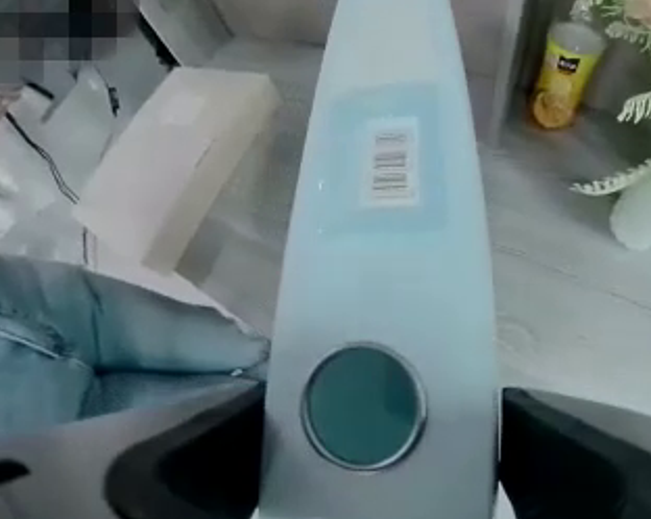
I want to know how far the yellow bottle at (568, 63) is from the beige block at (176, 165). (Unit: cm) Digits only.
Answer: 49.5
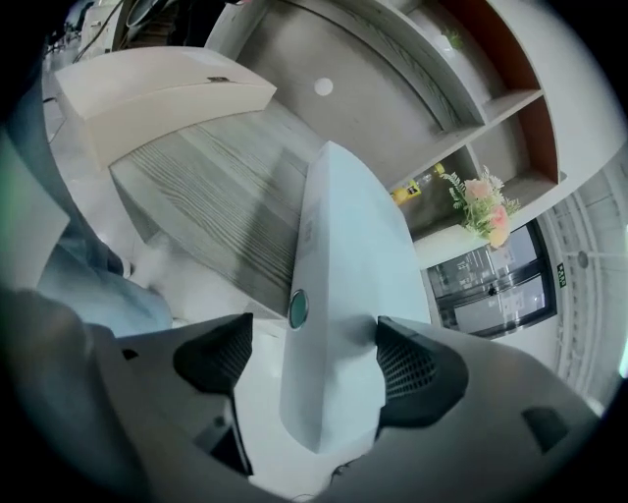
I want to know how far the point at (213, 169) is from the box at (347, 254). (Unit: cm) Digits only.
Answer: 15.8
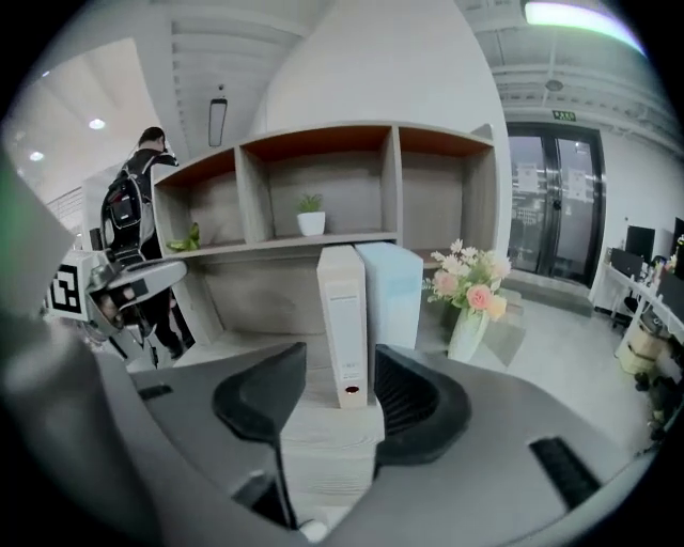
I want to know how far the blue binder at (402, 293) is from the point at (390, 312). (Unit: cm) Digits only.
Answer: 3.1
